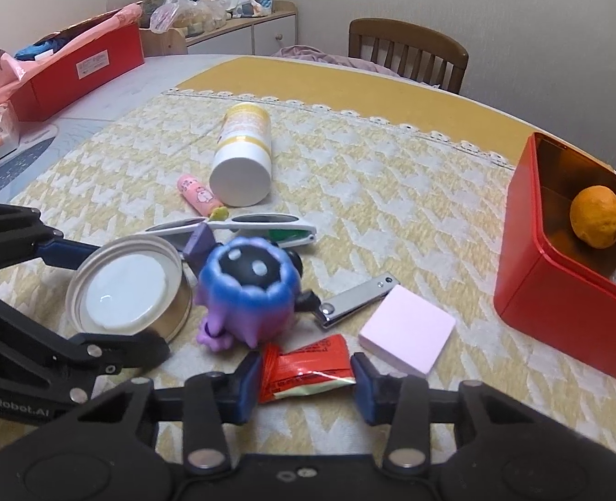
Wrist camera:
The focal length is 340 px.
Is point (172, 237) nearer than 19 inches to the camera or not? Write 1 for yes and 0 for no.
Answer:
1
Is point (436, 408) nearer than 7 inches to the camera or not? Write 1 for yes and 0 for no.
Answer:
1
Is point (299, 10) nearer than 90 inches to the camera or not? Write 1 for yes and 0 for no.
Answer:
1
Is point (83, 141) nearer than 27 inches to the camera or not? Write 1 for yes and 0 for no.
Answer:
1
